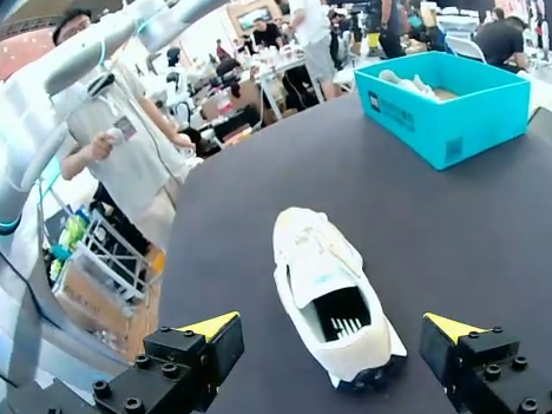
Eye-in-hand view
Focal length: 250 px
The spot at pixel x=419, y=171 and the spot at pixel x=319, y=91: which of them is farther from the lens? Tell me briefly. The farther one is the spot at pixel x=319, y=91.
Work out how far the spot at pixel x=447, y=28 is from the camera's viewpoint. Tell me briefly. It's about 181.7 cm away.
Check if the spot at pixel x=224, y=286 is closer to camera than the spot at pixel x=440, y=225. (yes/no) No.
